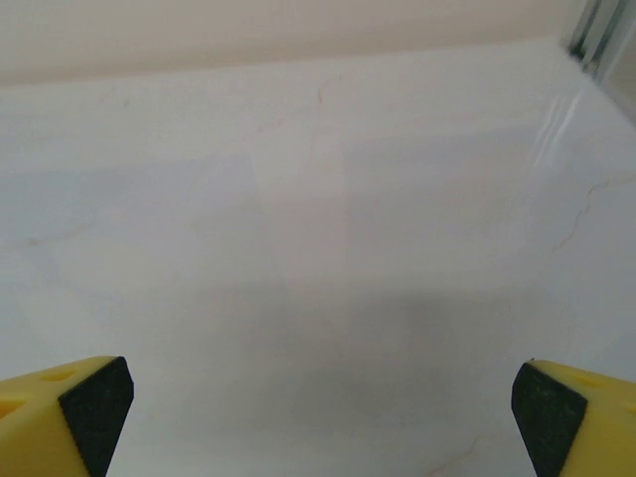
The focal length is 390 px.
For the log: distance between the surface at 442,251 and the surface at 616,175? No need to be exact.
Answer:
14 centimeters
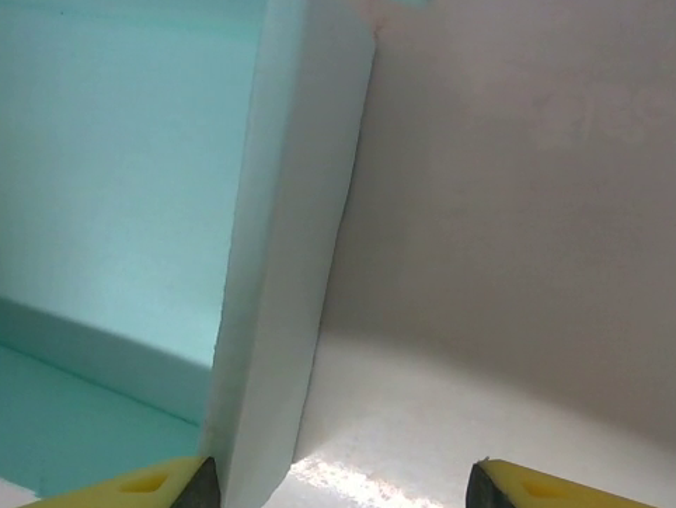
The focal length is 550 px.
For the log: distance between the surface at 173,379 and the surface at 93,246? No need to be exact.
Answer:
4 centimeters
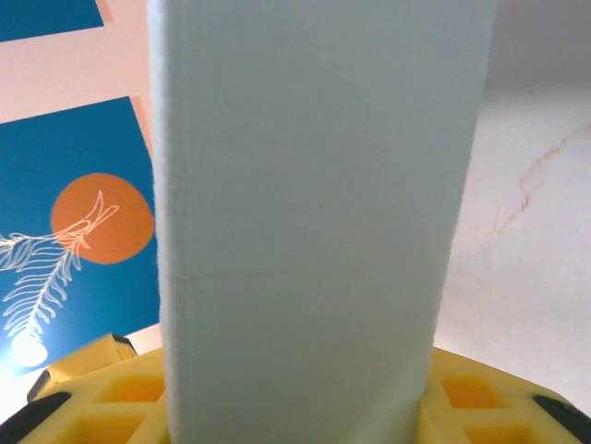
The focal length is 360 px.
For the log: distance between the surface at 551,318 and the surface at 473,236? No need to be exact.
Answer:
4 centimeters
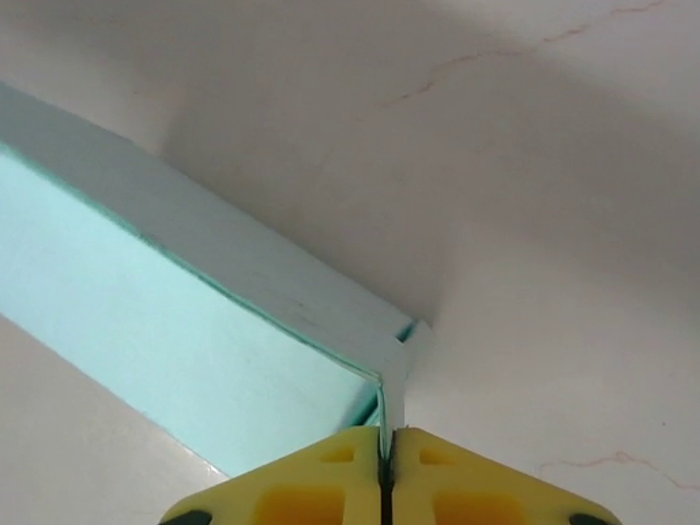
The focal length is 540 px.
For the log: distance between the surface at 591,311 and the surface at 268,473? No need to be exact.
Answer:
16 centimeters
